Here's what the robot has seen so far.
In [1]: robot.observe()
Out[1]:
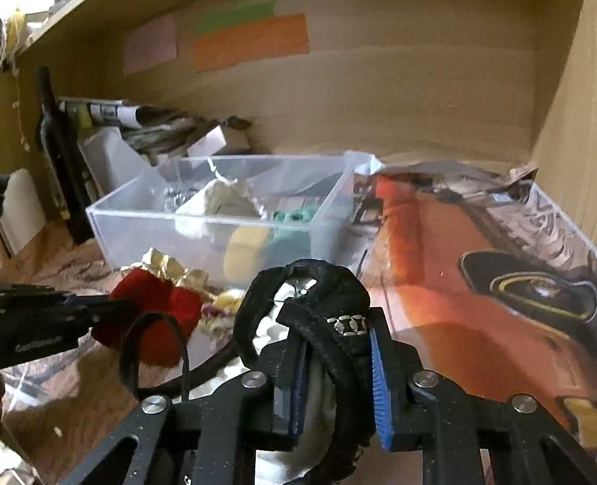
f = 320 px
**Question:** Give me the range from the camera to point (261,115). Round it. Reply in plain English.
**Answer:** It's 19 inches away.

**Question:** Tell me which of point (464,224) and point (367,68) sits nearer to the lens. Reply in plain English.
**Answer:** Point (464,224) is nearer.

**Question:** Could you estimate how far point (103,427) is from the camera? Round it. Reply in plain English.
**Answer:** Point (103,427) sits about 6 inches away.

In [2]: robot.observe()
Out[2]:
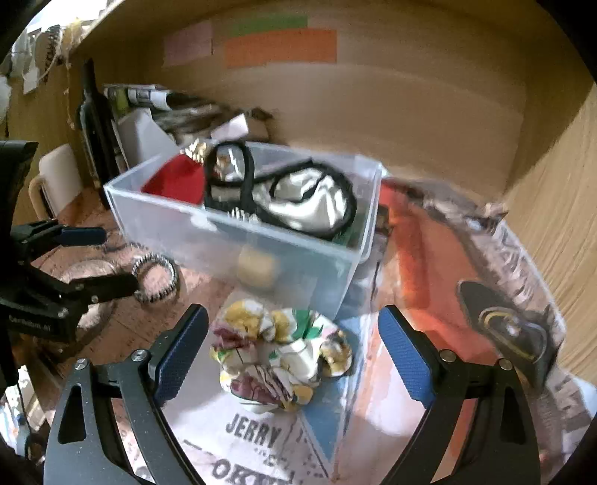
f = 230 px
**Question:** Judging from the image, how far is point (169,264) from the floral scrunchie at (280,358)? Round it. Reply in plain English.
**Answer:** Approximately 6 inches.

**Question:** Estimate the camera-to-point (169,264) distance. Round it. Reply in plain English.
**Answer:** Around 8 inches.

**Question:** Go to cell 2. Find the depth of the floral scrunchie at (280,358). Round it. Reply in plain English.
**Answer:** About 5 inches.

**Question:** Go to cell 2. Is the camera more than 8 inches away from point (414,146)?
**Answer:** Yes

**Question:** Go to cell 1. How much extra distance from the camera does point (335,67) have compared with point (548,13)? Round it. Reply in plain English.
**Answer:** by 8 inches

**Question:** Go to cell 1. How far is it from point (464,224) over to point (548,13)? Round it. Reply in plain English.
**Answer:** About 11 inches.

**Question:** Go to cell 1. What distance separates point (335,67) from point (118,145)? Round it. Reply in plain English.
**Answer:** Estimated: 13 inches.

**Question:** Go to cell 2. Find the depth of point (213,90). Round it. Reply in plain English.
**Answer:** 14 inches or so.

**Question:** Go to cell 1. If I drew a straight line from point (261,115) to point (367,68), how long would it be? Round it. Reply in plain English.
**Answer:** Best guess: 7 inches.

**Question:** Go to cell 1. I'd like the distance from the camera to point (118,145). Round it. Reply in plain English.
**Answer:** 17 inches.

